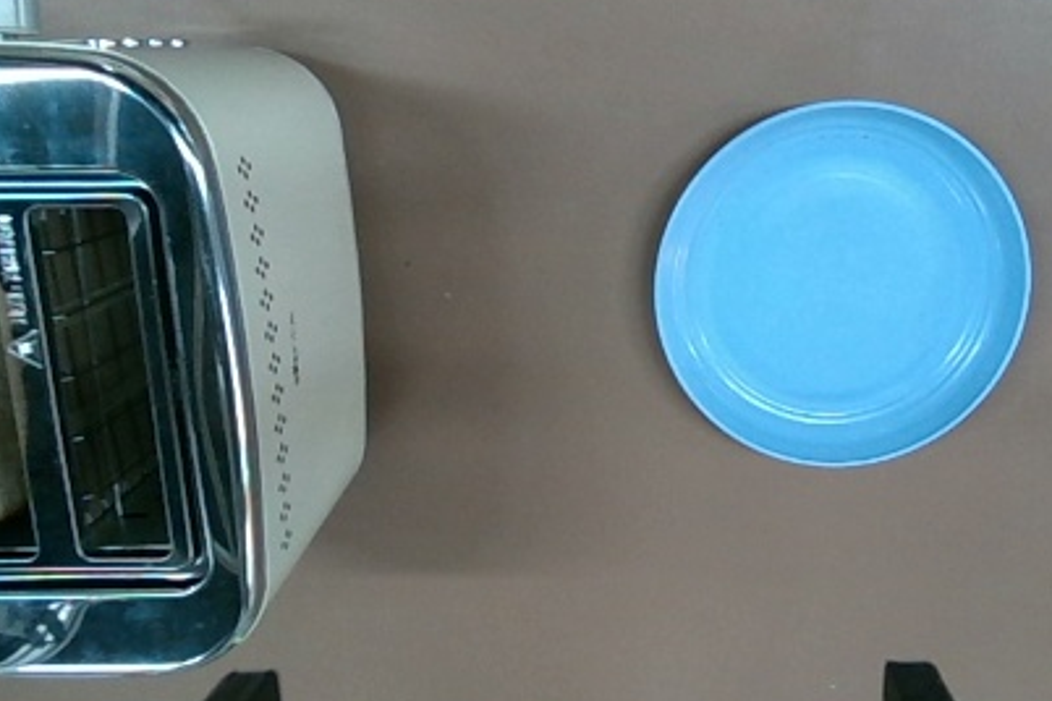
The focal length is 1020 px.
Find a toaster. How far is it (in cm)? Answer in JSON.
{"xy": [150, 189], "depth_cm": 35.5}
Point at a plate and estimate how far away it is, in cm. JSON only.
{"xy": [841, 283], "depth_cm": 55.1}
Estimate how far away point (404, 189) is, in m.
0.539
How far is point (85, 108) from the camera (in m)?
0.346
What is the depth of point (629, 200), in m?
0.542
